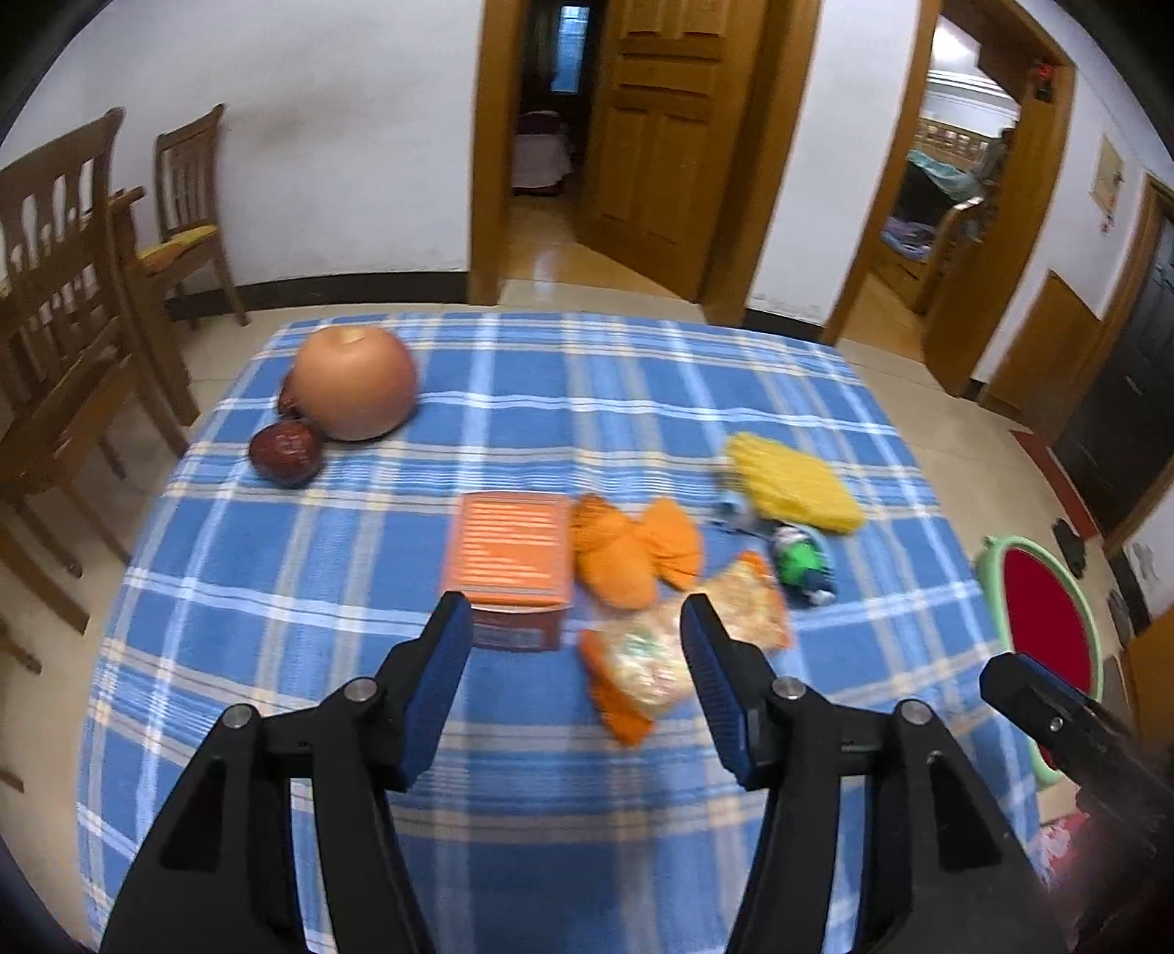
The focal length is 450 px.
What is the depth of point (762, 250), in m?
1.304
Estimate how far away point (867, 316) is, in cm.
208.1
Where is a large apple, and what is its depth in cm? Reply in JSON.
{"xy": [352, 379], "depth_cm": 21.2}
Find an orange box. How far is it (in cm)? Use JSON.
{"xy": [507, 555], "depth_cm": 15.8}
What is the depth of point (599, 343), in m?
0.341
